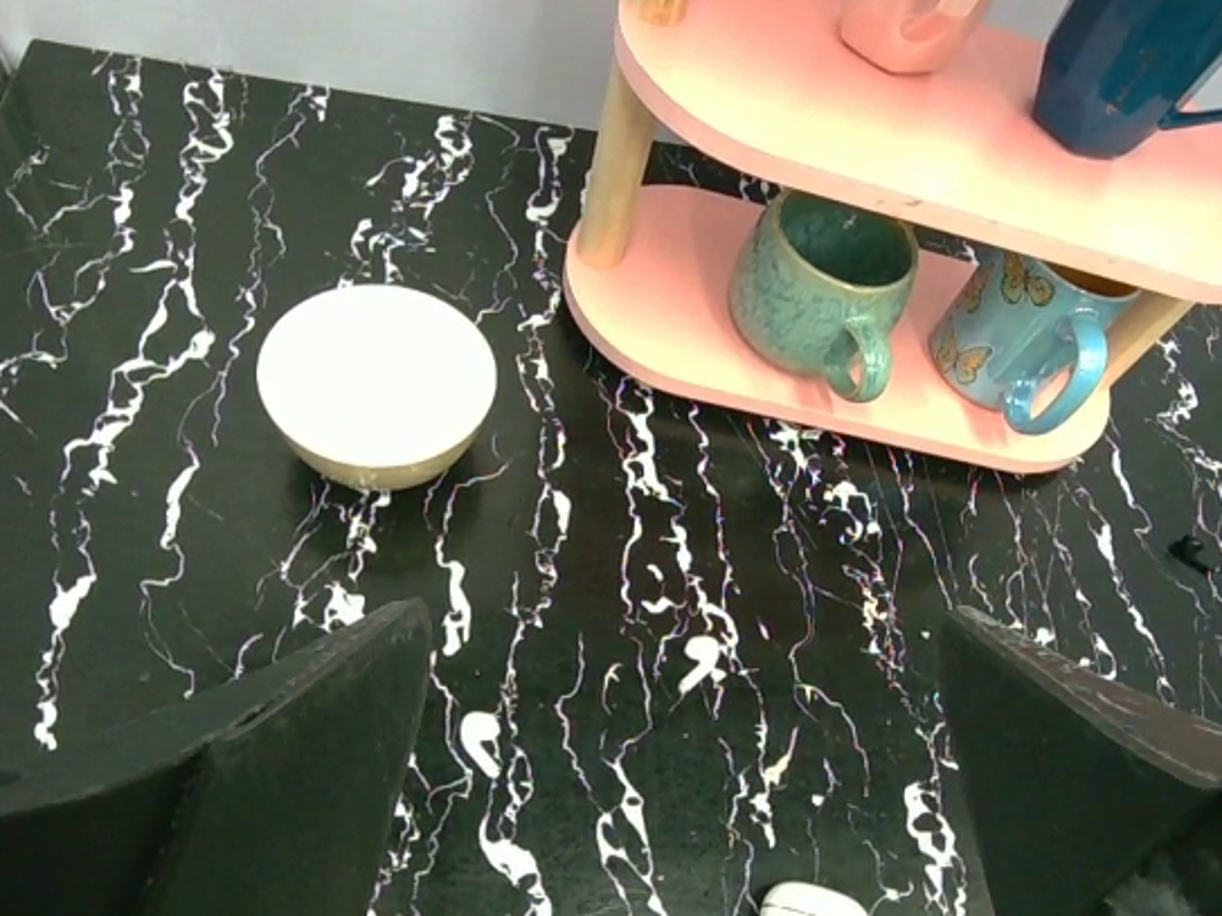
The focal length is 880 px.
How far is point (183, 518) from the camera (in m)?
0.442
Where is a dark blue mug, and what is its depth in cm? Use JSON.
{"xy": [1151, 25], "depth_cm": 40.1}
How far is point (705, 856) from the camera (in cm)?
42.6
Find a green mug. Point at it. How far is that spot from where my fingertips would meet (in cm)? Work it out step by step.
Where the fingertips would meet: at (680, 619), depth ≈ 14.9 cm
Green mug: at (847, 250), depth ≈ 54.7 cm
Forward = object depth - fingertip depth = 54.7 - 14.9 = 39.8 cm
Right of the fingertips ≈ 9.9 cm
Down from the fingertips ≈ -17.8 cm
Total distance = √(forward² + right² + down²) = √(39.8² + 9.9² + (-17.8)²) = 44.7 cm
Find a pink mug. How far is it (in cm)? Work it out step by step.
Pixel: (910, 7)
Edges: (842, 15), (980, 15)
Size in pixels = 980 - 842 = 138 px
Physical size ≈ 6.8 cm
Depth = focal length · physical size / size in pixels = 880 · 6.8 / 138 = 43.4 cm
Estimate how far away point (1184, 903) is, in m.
0.076
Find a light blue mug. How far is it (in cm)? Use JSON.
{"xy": [1027, 322], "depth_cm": 52.0}
